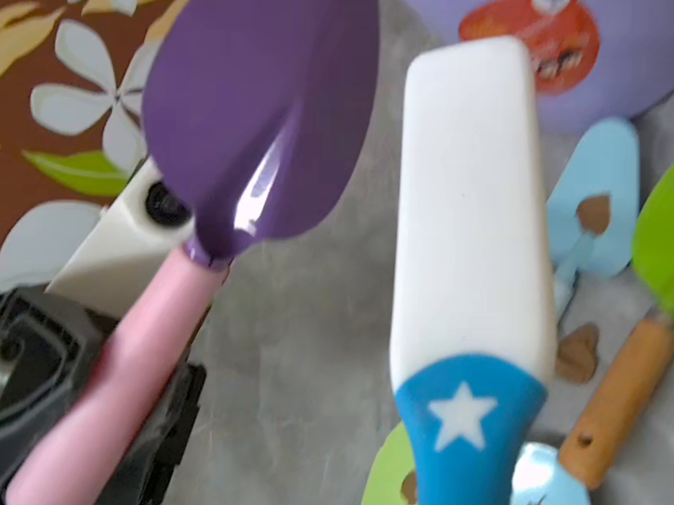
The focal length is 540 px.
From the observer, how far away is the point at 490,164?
0.120 metres

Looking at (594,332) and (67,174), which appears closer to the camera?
(594,332)

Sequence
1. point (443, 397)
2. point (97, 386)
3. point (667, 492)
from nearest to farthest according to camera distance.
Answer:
1. point (443, 397)
2. point (97, 386)
3. point (667, 492)

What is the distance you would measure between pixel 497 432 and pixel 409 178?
0.060 meters

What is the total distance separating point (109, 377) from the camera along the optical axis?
182mm

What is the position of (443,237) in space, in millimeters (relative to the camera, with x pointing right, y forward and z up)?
(24, 116, 3)

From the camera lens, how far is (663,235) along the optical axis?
0.266 metres

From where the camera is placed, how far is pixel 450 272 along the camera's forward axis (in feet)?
0.366

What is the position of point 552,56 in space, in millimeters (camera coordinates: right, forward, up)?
(120, 281, 101)

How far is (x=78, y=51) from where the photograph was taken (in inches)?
24.26

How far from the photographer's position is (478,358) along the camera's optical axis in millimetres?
100

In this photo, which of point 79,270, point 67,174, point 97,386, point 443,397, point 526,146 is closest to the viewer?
point 443,397

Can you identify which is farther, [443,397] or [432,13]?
[432,13]

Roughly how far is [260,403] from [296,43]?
1.305 feet

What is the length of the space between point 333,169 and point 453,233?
80 mm

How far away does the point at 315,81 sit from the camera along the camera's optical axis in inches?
6.64

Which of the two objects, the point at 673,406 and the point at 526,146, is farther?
the point at 673,406

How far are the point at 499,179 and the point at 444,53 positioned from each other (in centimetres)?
4.2

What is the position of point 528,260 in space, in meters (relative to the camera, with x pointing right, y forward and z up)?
(0.040, 0.106, -0.002)

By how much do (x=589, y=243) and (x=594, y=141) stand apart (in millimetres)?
61

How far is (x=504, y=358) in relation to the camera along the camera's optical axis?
0.099 m

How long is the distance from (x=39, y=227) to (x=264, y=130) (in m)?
0.533

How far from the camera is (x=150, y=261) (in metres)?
0.269
